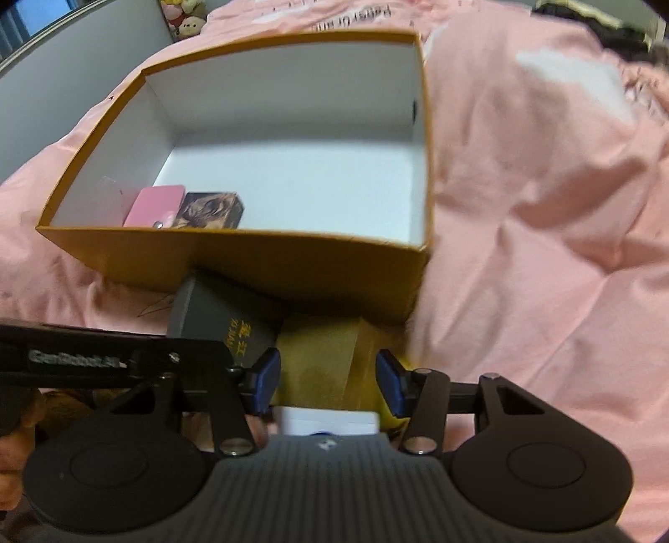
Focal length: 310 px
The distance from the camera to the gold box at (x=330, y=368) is 0.165m.
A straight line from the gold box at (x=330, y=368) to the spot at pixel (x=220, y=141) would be 0.298m long.
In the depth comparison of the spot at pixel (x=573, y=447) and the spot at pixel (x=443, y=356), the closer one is the spot at pixel (x=573, y=447).
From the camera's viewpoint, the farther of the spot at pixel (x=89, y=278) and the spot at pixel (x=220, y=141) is the spot at pixel (x=220, y=141).
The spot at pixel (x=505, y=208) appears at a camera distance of 0.187m.
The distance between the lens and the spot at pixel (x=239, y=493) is 0.042m.
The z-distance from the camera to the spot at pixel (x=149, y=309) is 0.249m.
